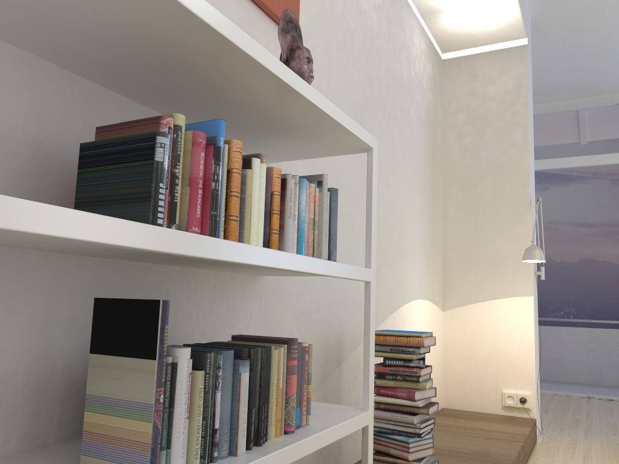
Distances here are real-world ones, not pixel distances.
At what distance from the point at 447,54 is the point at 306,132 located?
3551mm

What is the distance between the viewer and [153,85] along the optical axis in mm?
1381

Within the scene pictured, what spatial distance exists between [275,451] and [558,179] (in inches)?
475

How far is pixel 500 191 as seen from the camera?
4.41 m

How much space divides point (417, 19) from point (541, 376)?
17.9ft

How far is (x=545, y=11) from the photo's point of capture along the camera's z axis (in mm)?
4704

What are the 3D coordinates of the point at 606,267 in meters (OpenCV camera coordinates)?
(6.54, 0.79, 11.79)

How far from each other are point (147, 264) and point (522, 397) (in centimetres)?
354

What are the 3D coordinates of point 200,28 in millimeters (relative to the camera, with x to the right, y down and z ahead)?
(-221, -412, 1086)

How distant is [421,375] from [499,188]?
2.53 m

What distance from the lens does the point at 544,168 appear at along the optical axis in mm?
6705

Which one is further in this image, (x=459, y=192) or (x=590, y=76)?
(x=590, y=76)

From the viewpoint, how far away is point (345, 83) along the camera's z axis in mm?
2828

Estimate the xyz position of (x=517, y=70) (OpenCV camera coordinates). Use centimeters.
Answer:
(174, -135, 448)

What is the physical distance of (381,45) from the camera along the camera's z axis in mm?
3349

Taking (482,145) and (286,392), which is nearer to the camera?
(286,392)

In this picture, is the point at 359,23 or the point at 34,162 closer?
the point at 34,162

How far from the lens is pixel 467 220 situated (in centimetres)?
451

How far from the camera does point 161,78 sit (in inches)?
52.7

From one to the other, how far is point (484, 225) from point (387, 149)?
1488mm

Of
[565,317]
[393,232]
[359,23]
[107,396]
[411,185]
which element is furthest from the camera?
[565,317]

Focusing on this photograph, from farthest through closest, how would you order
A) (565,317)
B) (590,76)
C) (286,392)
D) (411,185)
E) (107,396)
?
(565,317) > (590,76) > (411,185) > (286,392) > (107,396)

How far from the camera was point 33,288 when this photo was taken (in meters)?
1.21
